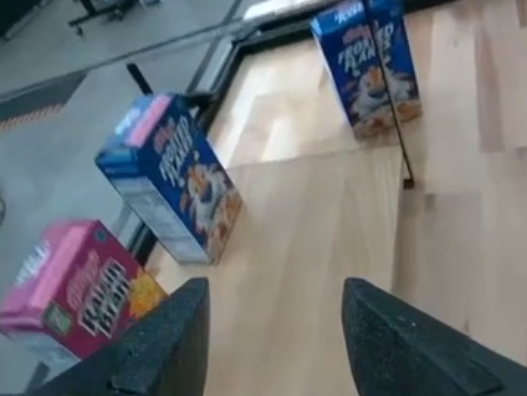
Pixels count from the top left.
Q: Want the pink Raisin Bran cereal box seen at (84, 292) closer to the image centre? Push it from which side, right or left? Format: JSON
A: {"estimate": "left"}
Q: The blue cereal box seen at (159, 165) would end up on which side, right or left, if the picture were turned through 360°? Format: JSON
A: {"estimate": "left"}
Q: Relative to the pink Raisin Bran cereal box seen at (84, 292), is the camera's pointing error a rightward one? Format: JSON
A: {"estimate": "yes"}
